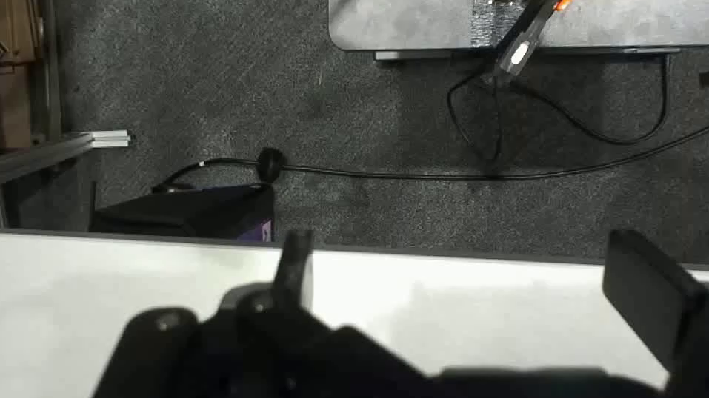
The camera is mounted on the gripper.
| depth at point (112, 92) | 1.4 m |
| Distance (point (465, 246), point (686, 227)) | 0.5 m |
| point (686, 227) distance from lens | 1.2 m |
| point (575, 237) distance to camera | 1.2 m |
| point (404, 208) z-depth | 1.3 m |
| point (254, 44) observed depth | 1.3 m |
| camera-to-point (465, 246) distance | 1.3 m |
